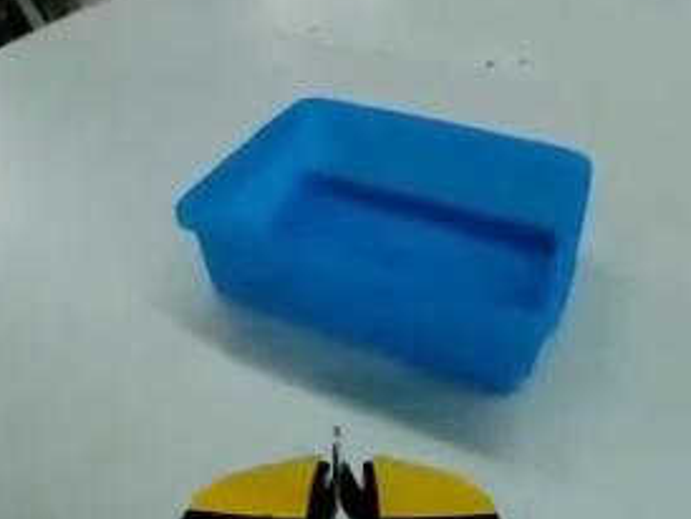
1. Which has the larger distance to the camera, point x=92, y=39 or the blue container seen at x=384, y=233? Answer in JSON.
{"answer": "point x=92, y=39"}
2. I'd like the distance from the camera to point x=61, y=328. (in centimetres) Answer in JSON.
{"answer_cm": 24.7}
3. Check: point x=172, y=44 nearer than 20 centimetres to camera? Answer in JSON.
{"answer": false}
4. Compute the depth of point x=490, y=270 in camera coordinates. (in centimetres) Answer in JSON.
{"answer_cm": 26.2}
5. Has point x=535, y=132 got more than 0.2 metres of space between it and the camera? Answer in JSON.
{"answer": true}
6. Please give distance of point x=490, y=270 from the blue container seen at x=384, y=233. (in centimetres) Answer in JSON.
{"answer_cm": 6.0}
